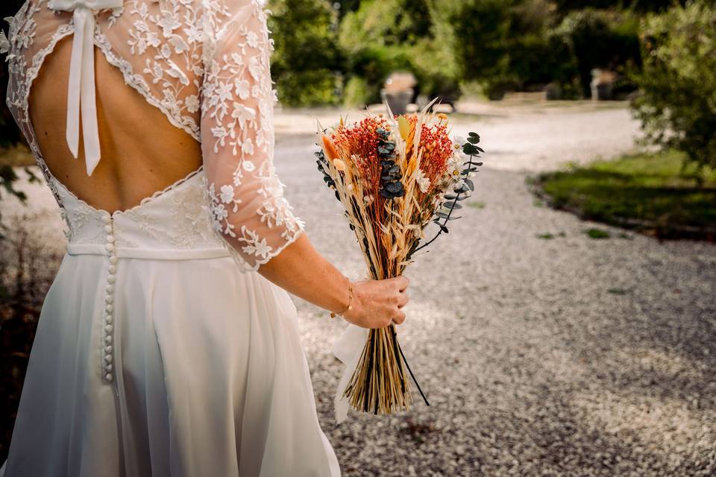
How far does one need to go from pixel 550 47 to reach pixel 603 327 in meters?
23.3

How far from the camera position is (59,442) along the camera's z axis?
150 cm

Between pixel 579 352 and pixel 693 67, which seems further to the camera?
pixel 693 67

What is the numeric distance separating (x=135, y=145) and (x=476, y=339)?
3.53 metres

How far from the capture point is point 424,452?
9.86 feet

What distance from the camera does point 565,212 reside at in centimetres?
805

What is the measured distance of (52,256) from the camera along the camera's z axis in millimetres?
5898

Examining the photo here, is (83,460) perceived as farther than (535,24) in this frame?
No

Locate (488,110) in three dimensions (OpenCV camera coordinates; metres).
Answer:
(4.97, -4.85, 21.42)

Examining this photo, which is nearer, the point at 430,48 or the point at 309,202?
the point at 309,202

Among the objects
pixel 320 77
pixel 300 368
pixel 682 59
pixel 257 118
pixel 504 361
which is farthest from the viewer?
pixel 320 77

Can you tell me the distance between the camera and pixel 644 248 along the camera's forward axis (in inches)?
251

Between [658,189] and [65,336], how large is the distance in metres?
8.99

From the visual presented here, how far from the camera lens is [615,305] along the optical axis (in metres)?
4.93

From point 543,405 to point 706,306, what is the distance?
7.76ft

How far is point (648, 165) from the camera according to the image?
414 inches

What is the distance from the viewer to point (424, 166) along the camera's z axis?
1656 mm

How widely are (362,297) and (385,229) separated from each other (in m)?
0.26

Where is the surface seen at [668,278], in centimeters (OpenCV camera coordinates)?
(303, 39, 550)

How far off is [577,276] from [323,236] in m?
3.07

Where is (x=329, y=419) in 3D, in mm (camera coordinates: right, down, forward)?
(-168, 1057, 3299)

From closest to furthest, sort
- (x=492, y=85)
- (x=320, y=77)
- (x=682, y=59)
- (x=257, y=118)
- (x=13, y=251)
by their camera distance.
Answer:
(x=257, y=118) → (x=13, y=251) → (x=682, y=59) → (x=320, y=77) → (x=492, y=85)

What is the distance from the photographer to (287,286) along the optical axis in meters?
1.34
